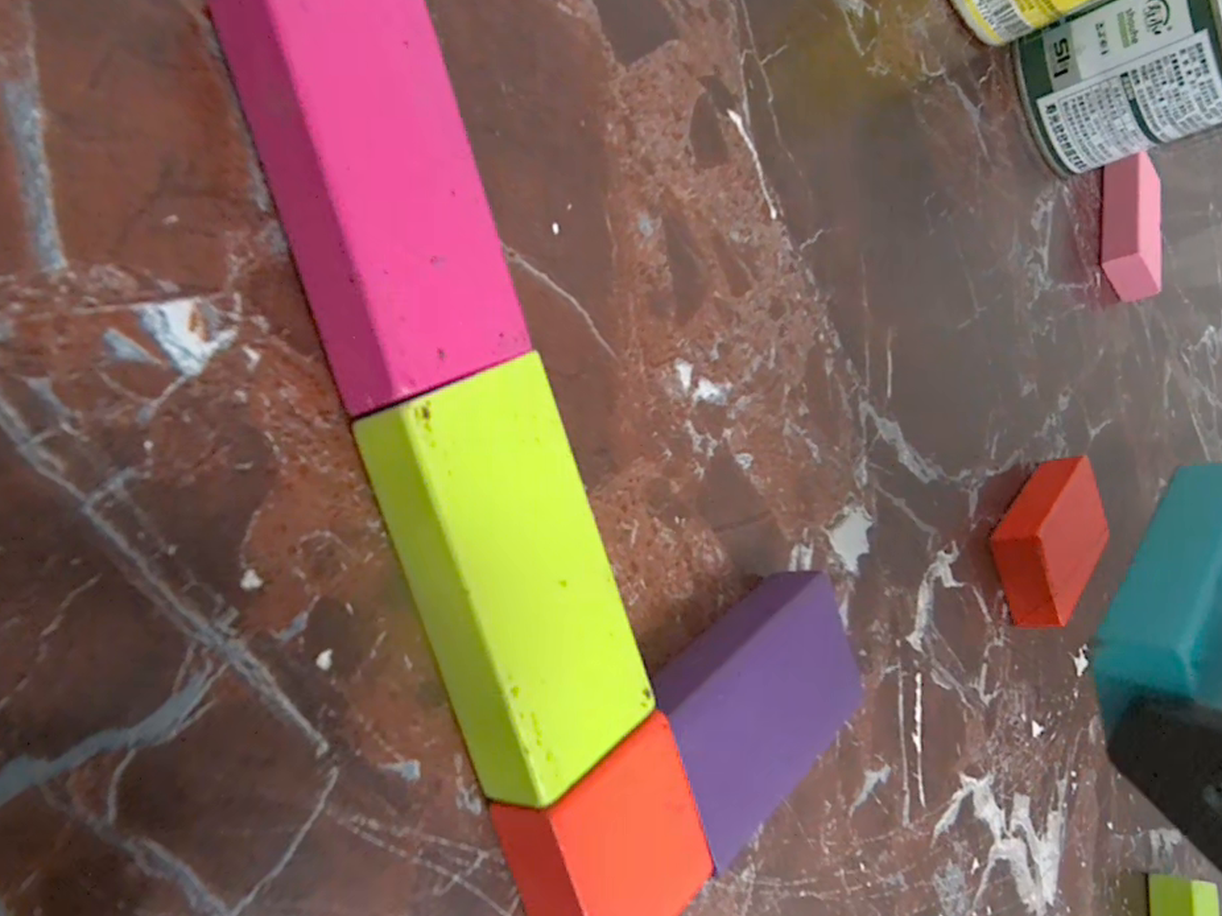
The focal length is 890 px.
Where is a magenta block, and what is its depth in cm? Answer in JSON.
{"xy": [321, 16], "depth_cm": 12.2}
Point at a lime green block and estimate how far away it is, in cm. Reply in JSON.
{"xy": [470, 450], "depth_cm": 13.0}
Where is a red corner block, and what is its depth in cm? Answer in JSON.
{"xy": [611, 858], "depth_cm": 13.8}
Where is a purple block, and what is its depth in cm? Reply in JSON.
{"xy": [760, 693], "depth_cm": 16.8}
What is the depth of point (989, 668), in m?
0.267
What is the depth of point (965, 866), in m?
0.243
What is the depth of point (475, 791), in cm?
14.1
